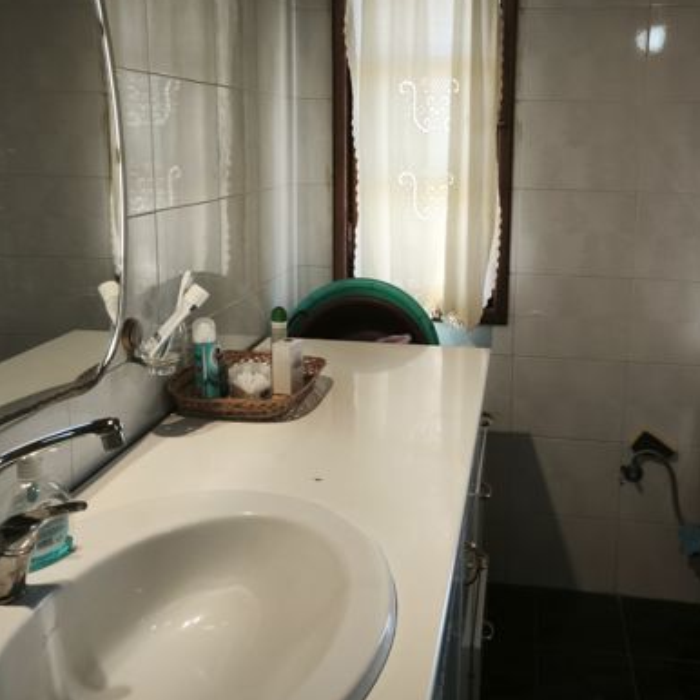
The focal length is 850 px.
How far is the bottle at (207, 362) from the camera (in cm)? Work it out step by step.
Opposite edges: (202, 317), (211, 398)
Physical span ≈ 17.5 cm
Span in pixels = √((211 - 202)² + (398 - 317)²) = 81 px
Depth = focal length × physical span / span in pixels = 850 × 17.5 / 81 = 183.6 cm
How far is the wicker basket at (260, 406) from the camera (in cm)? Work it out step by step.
Opposite edges: (165, 386), (319, 386)
Physical span ≈ 33.4 cm
Span in pixels = 319 - 165 = 154 px
Depth = focal length × physical span / span in pixels = 850 × 33.4 / 154 = 184.4 cm
